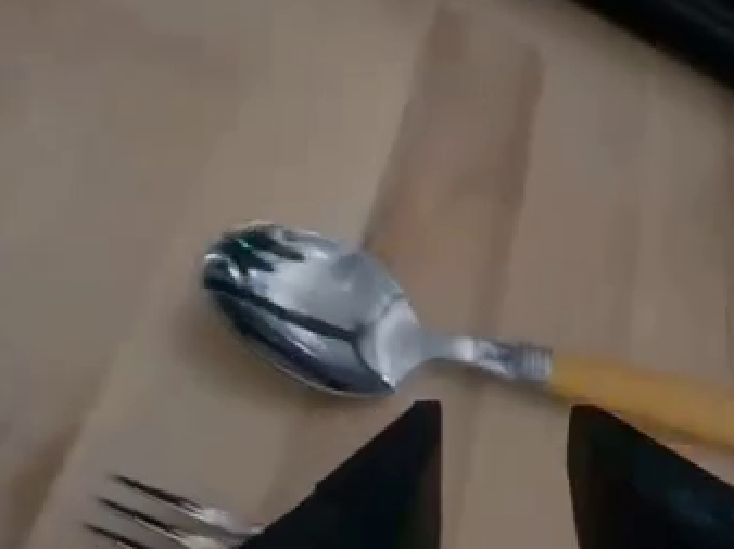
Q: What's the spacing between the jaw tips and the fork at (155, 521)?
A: Approximately 9.2 centimeters.
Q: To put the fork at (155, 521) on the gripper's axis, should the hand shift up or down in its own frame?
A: Down.
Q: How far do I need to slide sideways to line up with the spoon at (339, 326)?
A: Left: 3.7 centimeters.
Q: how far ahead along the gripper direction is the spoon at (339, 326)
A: Approximately 6.1 centimeters.
